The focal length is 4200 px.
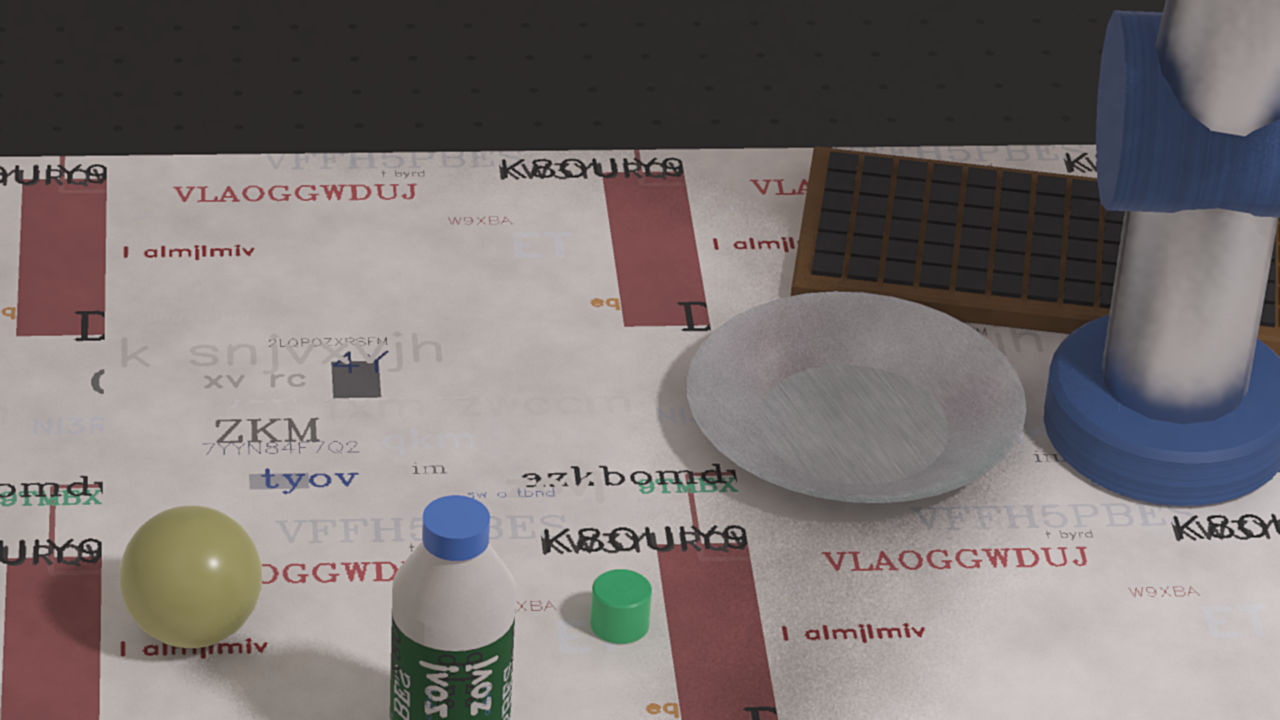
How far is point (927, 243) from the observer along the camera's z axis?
2.241m

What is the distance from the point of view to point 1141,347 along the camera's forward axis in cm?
208.0

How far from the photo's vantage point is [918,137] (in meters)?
3.937

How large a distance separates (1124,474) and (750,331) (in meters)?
0.211

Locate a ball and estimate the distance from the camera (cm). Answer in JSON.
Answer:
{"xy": [190, 576], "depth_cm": 193.8}

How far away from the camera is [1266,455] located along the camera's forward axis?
2.098 m

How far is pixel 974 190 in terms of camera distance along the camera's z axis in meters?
2.279

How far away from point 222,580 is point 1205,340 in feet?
1.639

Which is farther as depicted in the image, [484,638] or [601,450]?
[601,450]

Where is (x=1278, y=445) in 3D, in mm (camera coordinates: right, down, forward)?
(319, 43, 2103)

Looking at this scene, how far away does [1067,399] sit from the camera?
2109 mm

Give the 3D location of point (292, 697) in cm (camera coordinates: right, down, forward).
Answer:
(-16.2, 15.7, 195.7)

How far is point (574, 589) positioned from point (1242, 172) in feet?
1.234

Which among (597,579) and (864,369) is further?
(864,369)

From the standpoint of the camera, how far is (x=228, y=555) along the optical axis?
1.946 m

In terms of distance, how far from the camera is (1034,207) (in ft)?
7.462

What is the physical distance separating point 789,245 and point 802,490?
0.236 meters

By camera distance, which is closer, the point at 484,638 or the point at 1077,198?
the point at 484,638

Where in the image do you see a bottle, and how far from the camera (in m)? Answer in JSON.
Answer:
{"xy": [452, 620], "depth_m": 1.860}
